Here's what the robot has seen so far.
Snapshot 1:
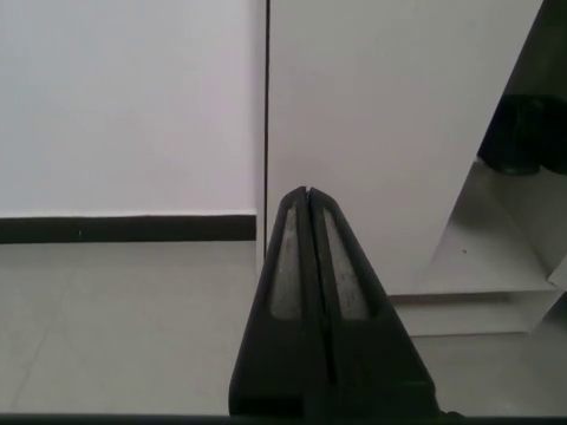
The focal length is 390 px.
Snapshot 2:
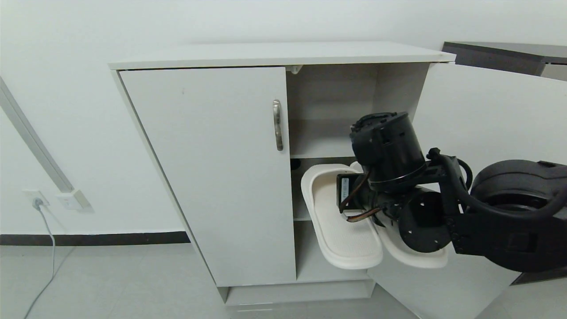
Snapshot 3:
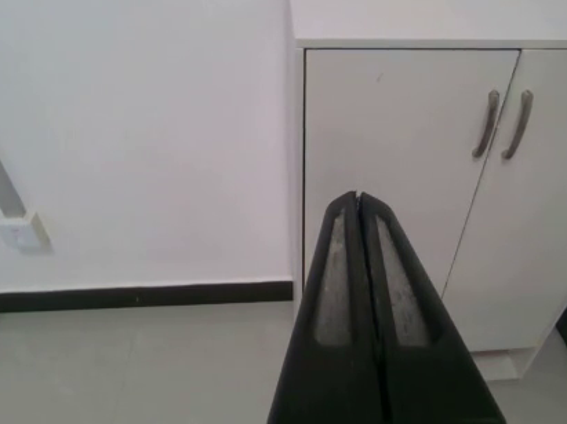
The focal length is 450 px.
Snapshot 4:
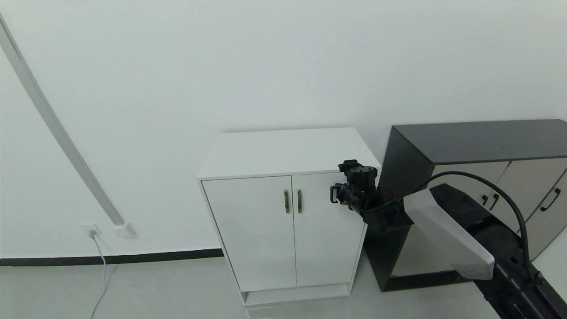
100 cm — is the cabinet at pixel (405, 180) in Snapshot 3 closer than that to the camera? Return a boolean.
True
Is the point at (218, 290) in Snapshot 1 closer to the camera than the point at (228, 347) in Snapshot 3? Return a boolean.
True
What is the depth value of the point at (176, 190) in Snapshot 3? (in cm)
108.3 cm.
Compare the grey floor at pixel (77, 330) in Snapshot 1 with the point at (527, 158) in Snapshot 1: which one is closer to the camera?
The point at (527, 158) in Snapshot 1.
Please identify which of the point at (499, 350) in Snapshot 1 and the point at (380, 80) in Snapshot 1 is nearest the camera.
The point at (380, 80) in Snapshot 1.
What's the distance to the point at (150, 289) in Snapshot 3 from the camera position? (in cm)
127.9 cm.
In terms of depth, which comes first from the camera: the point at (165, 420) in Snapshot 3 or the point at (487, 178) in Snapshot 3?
The point at (487, 178) in Snapshot 3.
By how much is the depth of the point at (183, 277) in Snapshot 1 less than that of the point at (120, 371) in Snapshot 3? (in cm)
28.9 cm.
